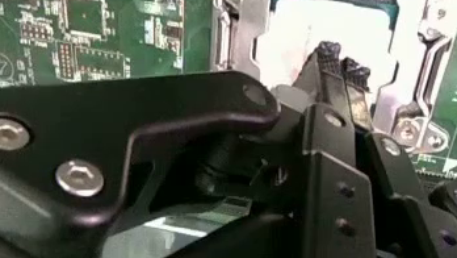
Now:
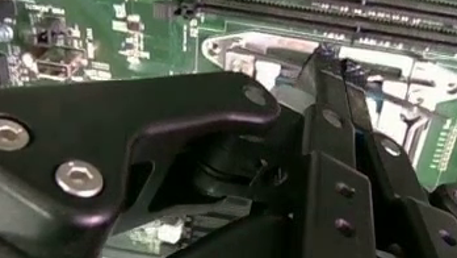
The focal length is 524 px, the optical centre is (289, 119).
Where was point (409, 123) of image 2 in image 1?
[428, 43]
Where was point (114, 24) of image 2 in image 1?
out of view
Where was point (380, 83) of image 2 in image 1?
out of view
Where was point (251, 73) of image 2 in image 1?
out of view
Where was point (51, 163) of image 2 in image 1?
on the gripper
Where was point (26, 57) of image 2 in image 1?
out of view
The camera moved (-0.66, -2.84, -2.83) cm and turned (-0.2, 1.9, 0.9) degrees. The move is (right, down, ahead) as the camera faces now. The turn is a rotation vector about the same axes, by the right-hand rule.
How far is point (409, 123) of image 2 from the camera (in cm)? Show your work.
Match in image 1: (428, 43)
Lens distortion: small
With the camera's turn undone = (428, 43) rotated by (0.2, -1.9, -0.9) degrees = (408, 40)
Parallax in y = 40 - 123 = -83 px
Pixels from centre = 40 - 119 = -79 px
Depth = (focal length * move down - pixels from centre * move ahead) / parallax = (524 * (-2.84) - (-79) * (-2.83)) / (-83) = (-1488.16 - 223.57) / (-83) = -1711.73 / (-83) = 20.6 cm
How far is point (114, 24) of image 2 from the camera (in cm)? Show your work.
Match in image 1: out of view, so can't triangulate
Depth by eye ≈ 20.5 cm
